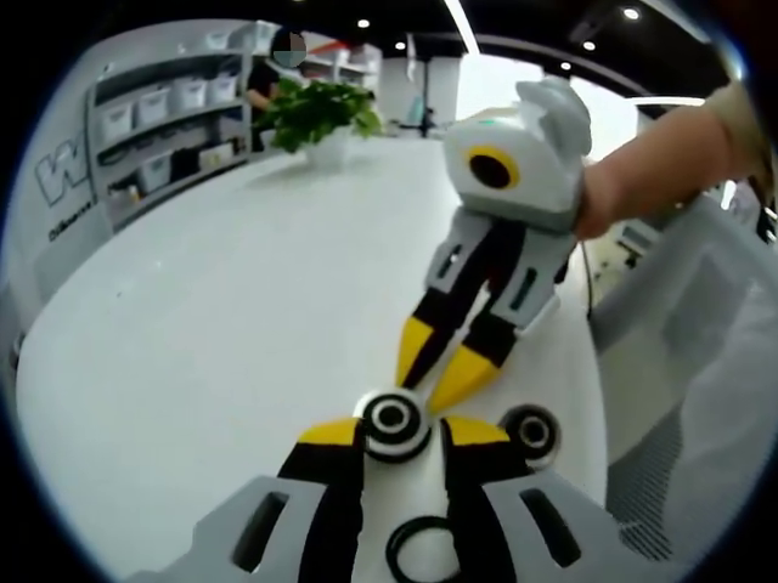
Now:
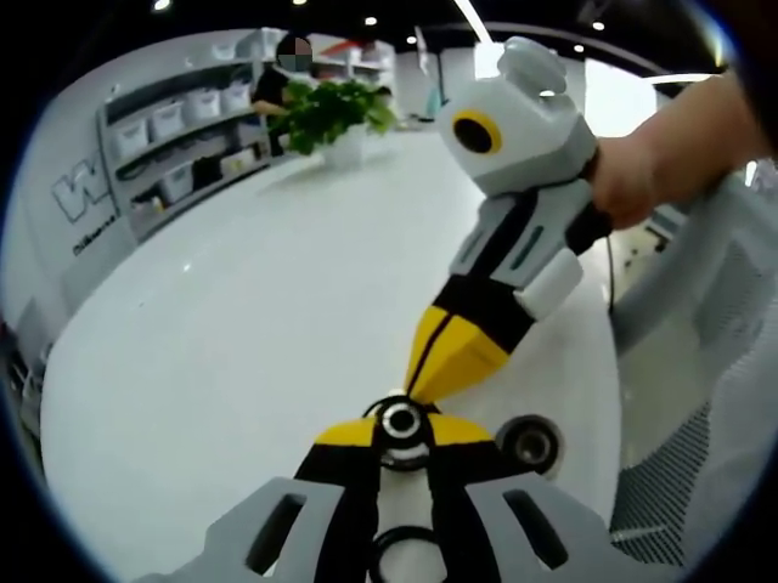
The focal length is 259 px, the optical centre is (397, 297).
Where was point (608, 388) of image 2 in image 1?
[590, 383]
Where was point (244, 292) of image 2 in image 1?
[231, 286]
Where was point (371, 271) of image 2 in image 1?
[362, 271]
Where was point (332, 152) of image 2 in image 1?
[315, 152]
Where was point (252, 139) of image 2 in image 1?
[232, 133]
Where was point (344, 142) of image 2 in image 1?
[328, 143]
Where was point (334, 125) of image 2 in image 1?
[321, 125]
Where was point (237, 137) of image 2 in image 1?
[218, 131]
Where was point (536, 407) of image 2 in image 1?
[529, 400]
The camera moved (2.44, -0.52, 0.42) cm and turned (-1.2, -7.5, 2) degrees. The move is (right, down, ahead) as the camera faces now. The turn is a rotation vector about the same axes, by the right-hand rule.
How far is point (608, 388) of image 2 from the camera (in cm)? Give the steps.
Match in image 1: (590, 383)
Lens distortion: too large to triangulate
Depth ~ 13.2 cm
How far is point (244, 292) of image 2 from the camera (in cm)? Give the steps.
Match in image 1: (231, 286)
Lens distortion: too large to triangulate
Depth ~ 25.8 cm
